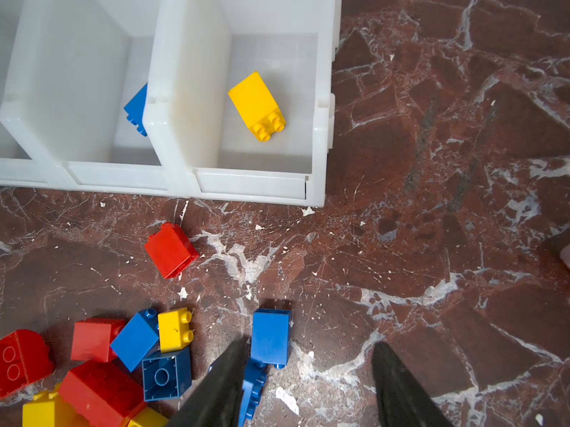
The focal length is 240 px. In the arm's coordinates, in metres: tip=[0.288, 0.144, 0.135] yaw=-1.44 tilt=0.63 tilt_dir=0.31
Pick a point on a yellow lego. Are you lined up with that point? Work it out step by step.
Yellow lego: at (251, 96)
Spot straight below the gripper: (321, 296)
Error right in the image ~ -0.057 m
Error up in the image ~ 0.163 m
Image right, in the arm's axes = (cos(yaw), sin(yaw)) = (cos(-1.44), sin(-1.44)) = (0.130, -0.991)
Image up, in the arm's axes = (-sin(yaw), cos(yaw)) = (0.991, 0.130)
Move = error right * image right + error up * image up = -0.057 * (0.130, -0.991) + 0.163 * (0.991, 0.130) = (0.154, 0.078) m
New position = tip + move = (0.288, 0.144) + (0.154, 0.078) = (0.442, 0.222) m
Distance to move = sqrt(0.154**2 + 0.078**2) = 0.173 m
Lined up (within 0.02 m)? 0.173 >= 0.02, so no
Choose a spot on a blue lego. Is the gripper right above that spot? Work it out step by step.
Blue lego: at (137, 340)
Spot straight below the gripper: (321, 296)
Error right in the image ~ -0.166 m
Error up in the image ~ -0.037 m
Image right, in the arm's axes = (cos(yaw), sin(yaw)) = (cos(-1.44), sin(-1.44)) = (0.130, -0.991)
Image up, in the arm's axes = (-sin(yaw), cos(yaw)) = (0.991, 0.130)
Move = error right * image right + error up * image up = -0.166 * (0.130, -0.991) + (-0.037) * (0.991, 0.130) = (-0.058, 0.160) m
New position = tip + move = (0.288, 0.144) + (-0.058, 0.160) = (0.230, 0.304) m
Distance to move = sqrt((-0.058)**2 + 0.160**2) = 0.170 m
Lined up (within 0.02 m)? 0.170 >= 0.02, so no
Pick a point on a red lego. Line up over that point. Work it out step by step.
Red lego: at (170, 249)
Spot straight below the gripper: (321, 296)
Error right in the image ~ -0.139 m
Error up in the image ~ 0.039 m
Image right, in the arm's axes = (cos(yaw), sin(yaw)) = (cos(-1.44), sin(-1.44)) = (0.130, -0.991)
Image up, in the arm's axes = (-sin(yaw), cos(yaw)) = (0.991, 0.130)
Move = error right * image right + error up * image up = -0.139 * (0.130, -0.991) + 0.039 * (0.991, 0.130) = (0.021, 0.143) m
New position = tip + move = (0.288, 0.144) + (0.021, 0.143) = (0.309, 0.287) m
Distance to move = sqrt(0.021**2 + 0.143**2) = 0.145 m
Already lined up (within 0.02 m)? 0.145 >= 0.02, so no
